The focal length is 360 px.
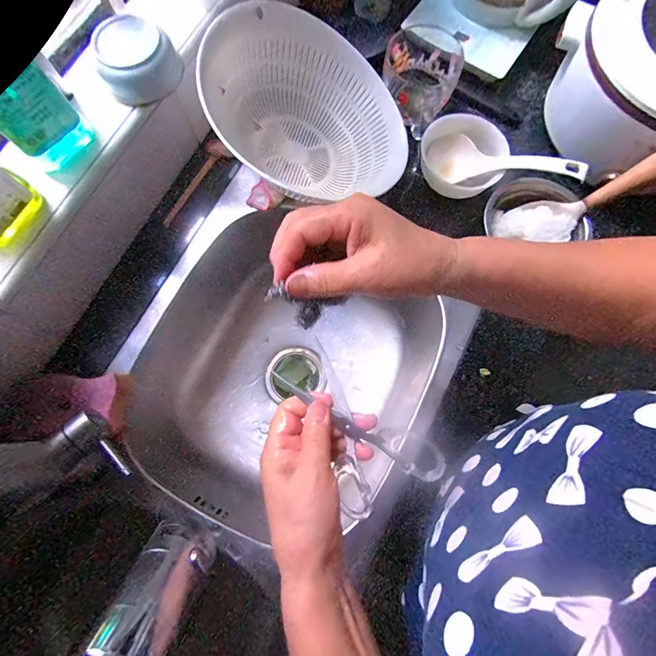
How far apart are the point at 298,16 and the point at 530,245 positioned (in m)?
0.453

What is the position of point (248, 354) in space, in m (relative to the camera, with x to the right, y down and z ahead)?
(-0.140, 0.048, 0.628)

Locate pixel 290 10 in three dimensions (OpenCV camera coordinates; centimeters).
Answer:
(-4.8, -41.4, 47.1)

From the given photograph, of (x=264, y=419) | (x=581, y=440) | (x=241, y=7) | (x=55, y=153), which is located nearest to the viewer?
(x=581, y=440)

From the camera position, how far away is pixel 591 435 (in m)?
0.229

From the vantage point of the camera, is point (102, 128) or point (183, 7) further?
point (183, 7)

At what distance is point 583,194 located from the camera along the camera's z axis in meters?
0.526

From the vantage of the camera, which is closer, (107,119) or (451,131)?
(107,119)

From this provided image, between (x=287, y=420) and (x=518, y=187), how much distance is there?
1.462 feet

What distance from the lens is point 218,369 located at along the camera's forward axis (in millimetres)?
599

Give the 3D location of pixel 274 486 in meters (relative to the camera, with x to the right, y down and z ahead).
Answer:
(-0.039, 0.117, 0.262)

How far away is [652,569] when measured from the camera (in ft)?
0.576

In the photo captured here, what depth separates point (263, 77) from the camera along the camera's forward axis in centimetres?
50.4

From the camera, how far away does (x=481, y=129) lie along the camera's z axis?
0.494 m

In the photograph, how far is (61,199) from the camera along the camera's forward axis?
0.416 meters

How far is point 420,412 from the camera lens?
1.464 feet

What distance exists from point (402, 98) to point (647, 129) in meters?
0.301

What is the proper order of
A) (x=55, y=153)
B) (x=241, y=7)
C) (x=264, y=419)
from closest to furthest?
1. (x=55, y=153)
2. (x=241, y=7)
3. (x=264, y=419)

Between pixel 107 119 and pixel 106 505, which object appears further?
pixel 107 119

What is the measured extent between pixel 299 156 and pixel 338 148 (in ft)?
0.207

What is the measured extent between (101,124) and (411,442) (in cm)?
53.7

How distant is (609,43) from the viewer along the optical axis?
1.552 feet

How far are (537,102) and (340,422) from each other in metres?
0.591
